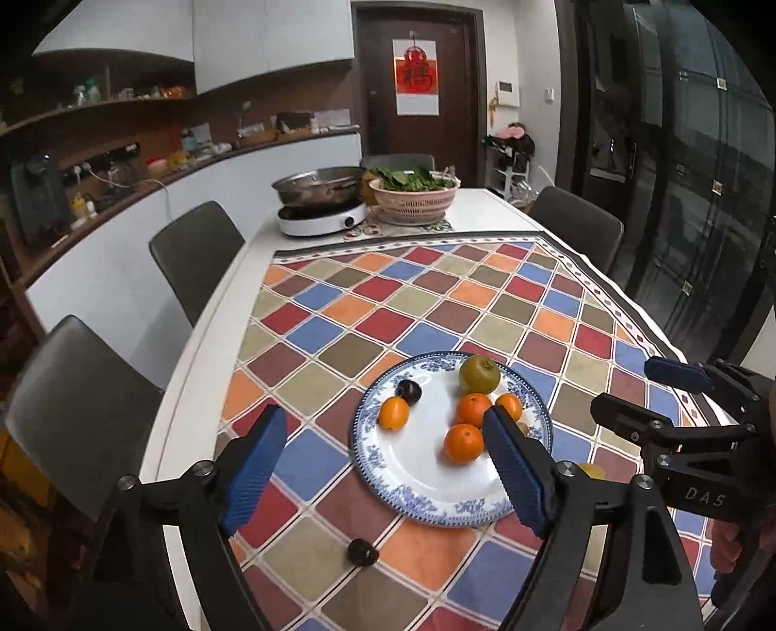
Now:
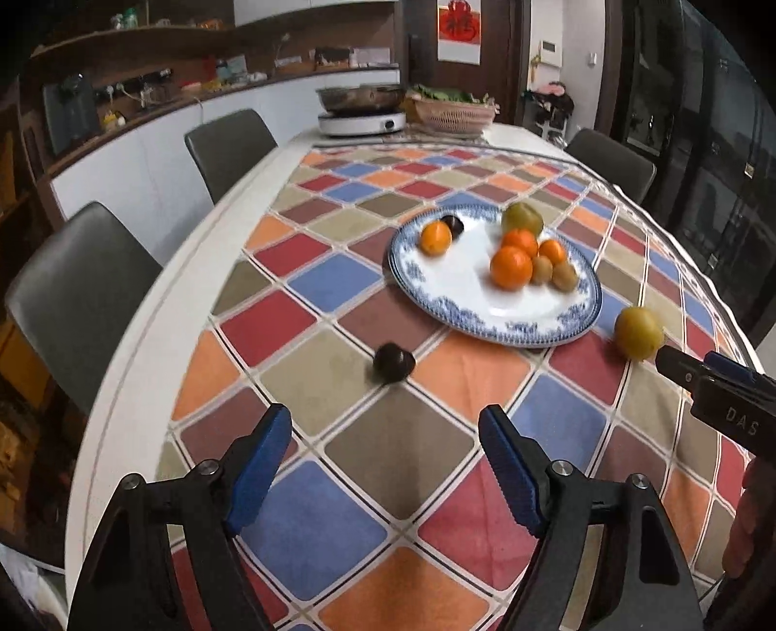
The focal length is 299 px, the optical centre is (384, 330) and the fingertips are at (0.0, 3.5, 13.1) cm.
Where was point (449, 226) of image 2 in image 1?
[406, 399]
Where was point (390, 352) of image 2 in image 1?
[359, 549]
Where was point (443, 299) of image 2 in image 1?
[401, 487]
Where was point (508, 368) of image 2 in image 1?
[457, 542]
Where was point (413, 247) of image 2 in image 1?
[374, 426]
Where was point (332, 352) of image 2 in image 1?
[314, 538]
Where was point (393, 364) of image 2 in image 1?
[361, 558]
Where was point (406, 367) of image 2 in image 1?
[372, 558]
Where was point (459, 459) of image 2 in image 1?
[415, 615]
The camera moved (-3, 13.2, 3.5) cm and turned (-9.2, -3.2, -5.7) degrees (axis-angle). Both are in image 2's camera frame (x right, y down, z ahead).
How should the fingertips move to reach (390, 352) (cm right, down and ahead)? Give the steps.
In image 1: (359, 549)
Lens distortion: too large to triangulate
Depth by eye ~ 18.9 cm
Right of the camera = (x - centre x) * depth / focal length = (390 - 384) * 18.9 / 299 = 0.4 cm
Down from the camera = (y - centre y) * depth / focal length = (352 - 330) * 18.9 / 299 = 1.4 cm
From the fingertips = (right, down, depth) - fingertips = (0.4, 1.4, 18.9) - (0.0, 3.5, 13.1) = (0.4, -2.1, 5.8) cm
Is that point where the fingertips would close? no
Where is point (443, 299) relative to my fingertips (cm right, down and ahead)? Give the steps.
In image 1: (401, 487)
Lens distortion: too large to triangulate
Depth by eye ~ 23.7 cm
Right of the camera = (x - centre x) * depth / focal length = (443 - 384) * 23.7 / 299 = 4.7 cm
Down from the camera = (y - centre y) * depth / focal length = (299 - 330) * 23.7 / 299 = -2.5 cm
From the fingertips = (right, down, depth) - fingertips = (4.7, -2.5, 23.7) - (0.0, 3.5, 13.1) = (4.7, -6.0, 10.6) cm
Is that point where the fingertips would close? no
